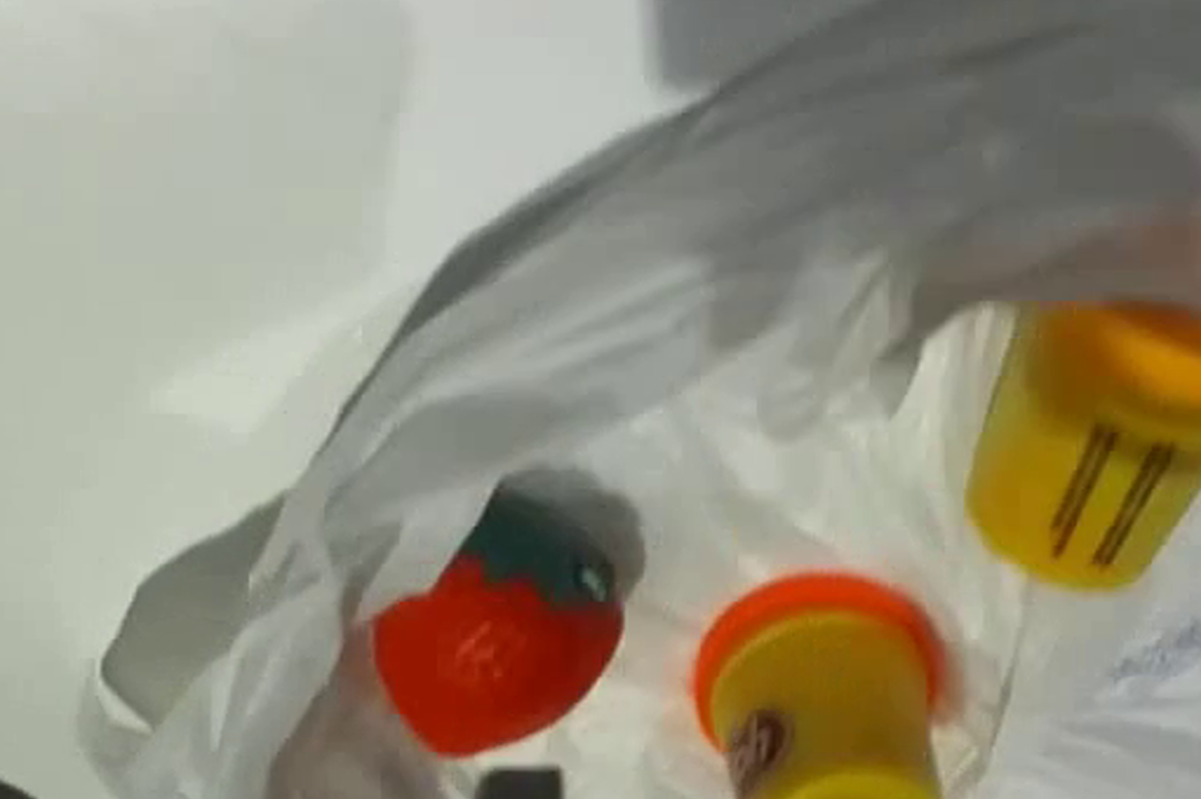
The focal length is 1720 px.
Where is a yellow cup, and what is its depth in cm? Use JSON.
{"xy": [821, 649], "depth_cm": 33.9}
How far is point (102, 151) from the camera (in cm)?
28.9
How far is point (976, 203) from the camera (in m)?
0.25
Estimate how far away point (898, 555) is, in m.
0.34
